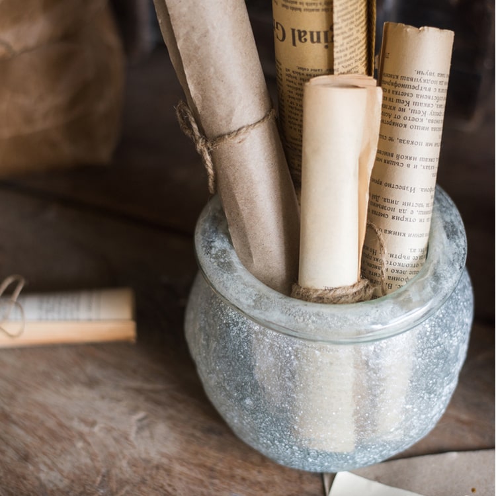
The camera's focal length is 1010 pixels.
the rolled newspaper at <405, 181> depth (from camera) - 0.463m.
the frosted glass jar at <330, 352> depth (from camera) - 0.459m.
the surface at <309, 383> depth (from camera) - 0.468m.
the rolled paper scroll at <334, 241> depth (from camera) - 0.453m.
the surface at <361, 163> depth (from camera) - 0.438m.
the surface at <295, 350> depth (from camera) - 0.462m.
